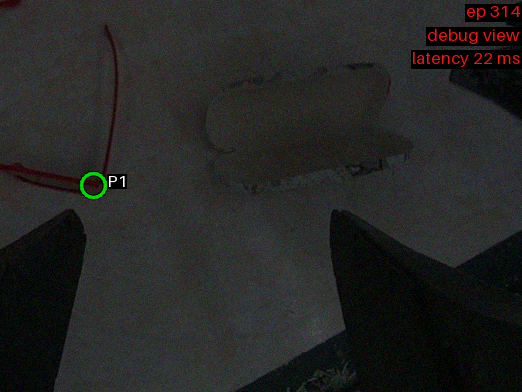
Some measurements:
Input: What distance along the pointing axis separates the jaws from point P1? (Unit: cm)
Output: ~10.9 cm
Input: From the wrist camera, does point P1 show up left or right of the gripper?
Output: left
